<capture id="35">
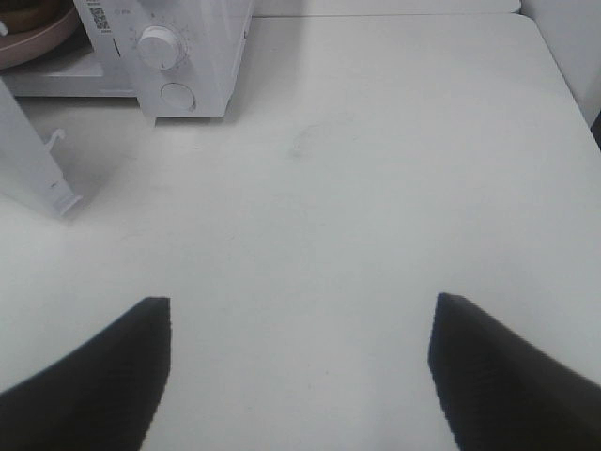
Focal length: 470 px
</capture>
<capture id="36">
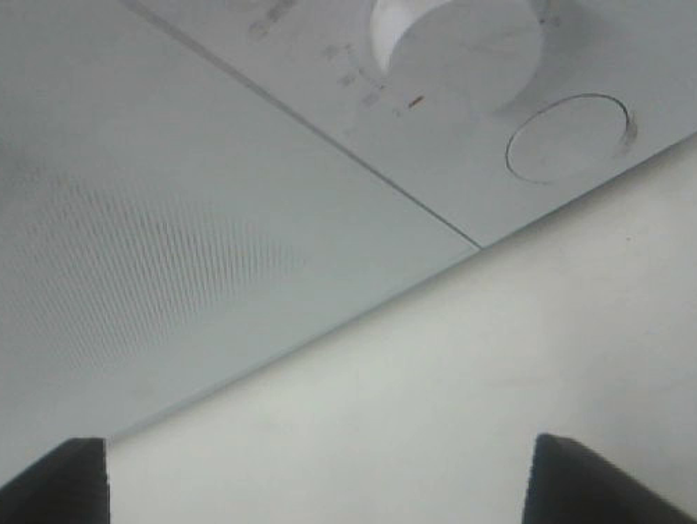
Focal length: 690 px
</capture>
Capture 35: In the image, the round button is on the left.
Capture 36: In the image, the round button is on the right.
